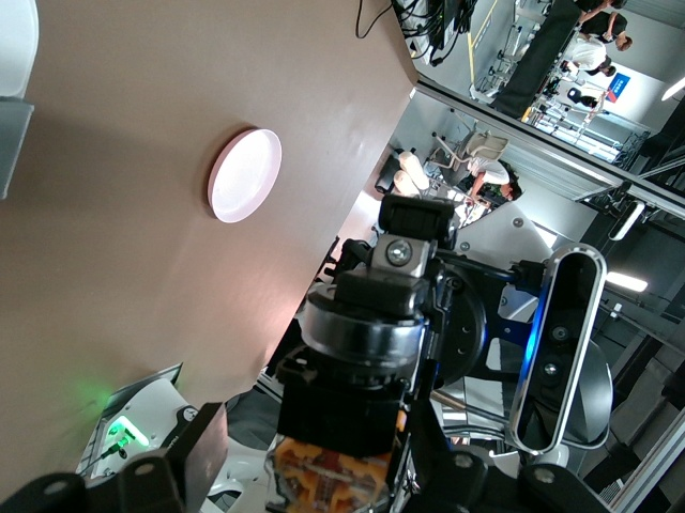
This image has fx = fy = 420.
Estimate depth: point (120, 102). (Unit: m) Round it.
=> That's 0.47 m.
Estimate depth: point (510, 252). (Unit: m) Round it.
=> That's 0.26 m.
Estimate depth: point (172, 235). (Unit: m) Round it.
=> That's 0.67 m.
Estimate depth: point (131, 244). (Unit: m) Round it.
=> That's 0.60 m.
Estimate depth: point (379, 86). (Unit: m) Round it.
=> That's 1.09 m.
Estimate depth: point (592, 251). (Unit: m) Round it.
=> That's 0.22 m.
